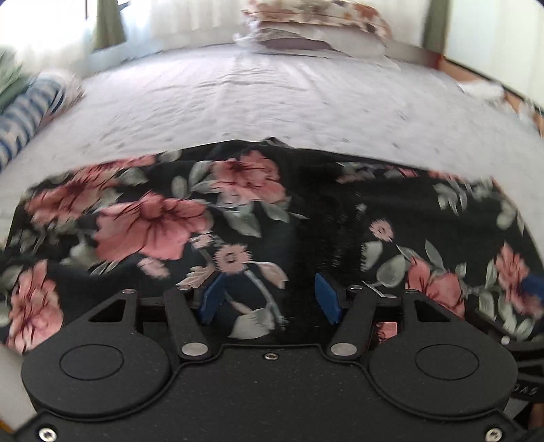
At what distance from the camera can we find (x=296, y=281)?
0.17m

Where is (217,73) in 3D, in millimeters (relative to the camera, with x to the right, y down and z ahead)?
(-166, -425, 672)

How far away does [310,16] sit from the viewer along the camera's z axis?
35.08 inches

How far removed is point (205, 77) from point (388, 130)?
0.53m

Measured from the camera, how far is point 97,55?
1.11 meters

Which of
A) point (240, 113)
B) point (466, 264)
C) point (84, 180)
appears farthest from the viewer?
point (240, 113)

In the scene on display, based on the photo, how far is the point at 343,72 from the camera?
0.76 m

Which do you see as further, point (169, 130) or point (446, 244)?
point (169, 130)

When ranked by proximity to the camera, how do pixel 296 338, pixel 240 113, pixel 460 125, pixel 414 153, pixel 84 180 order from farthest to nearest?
pixel 460 125
pixel 240 113
pixel 414 153
pixel 84 180
pixel 296 338

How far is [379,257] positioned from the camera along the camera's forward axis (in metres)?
0.18

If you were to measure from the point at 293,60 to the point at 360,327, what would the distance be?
1028 mm

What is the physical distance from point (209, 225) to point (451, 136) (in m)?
0.51

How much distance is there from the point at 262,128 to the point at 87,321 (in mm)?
349

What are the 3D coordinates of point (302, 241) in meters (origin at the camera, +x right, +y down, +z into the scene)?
(0.023, 0.021, 0.199)

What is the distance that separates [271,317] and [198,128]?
0.31 m

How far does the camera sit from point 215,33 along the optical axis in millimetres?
1271

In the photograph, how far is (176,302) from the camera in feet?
0.27

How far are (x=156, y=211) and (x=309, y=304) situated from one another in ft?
0.49

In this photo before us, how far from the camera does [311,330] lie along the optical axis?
14.8 centimetres

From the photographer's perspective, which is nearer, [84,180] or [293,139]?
[84,180]

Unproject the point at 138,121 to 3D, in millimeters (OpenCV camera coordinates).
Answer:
(-251, -176, 410)

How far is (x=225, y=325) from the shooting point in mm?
151

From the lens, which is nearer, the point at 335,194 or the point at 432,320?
the point at 432,320
